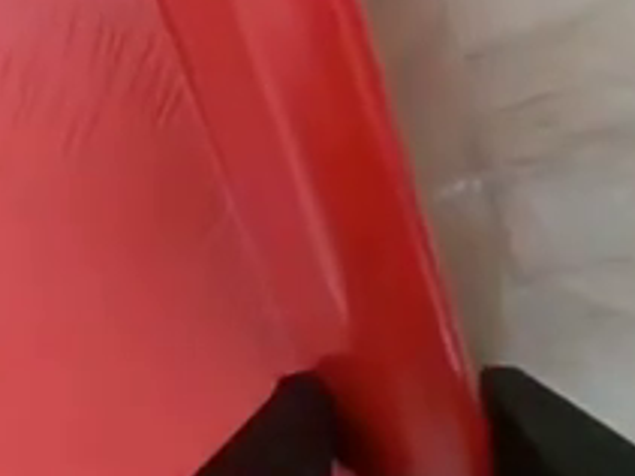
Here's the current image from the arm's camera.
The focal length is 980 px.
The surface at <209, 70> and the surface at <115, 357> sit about 3.8 centimetres from each other.
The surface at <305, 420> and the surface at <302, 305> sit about 1.4 centimetres from each other.
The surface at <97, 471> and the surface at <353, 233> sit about 5.2 centimetres from each other.
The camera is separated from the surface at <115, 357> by 11.6 centimetres.
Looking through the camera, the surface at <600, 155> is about 9.8 centimetres away.
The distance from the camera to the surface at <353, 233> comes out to 9.1 centimetres.
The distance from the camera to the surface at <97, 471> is 12.2 centimetres.
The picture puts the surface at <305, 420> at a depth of 9.1 centimetres.
